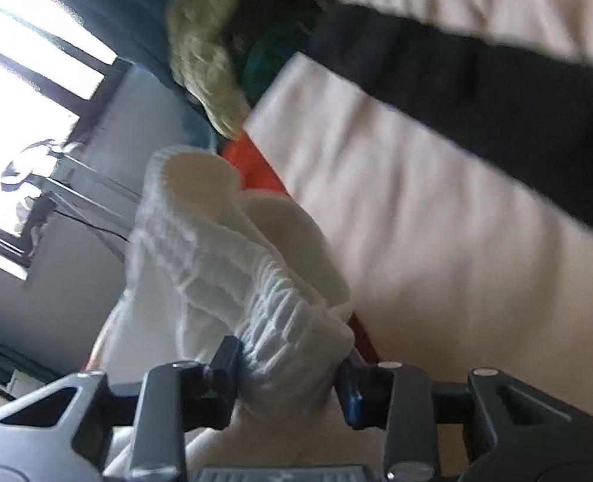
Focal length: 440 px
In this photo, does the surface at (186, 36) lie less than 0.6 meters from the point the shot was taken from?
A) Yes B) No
B
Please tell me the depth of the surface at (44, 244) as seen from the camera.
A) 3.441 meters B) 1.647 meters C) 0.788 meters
B
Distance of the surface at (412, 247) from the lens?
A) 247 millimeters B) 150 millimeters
A
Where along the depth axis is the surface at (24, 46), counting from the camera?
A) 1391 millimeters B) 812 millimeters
A
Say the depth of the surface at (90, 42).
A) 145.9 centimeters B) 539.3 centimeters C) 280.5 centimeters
A
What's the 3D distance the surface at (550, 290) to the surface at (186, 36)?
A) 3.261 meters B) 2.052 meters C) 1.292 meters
C
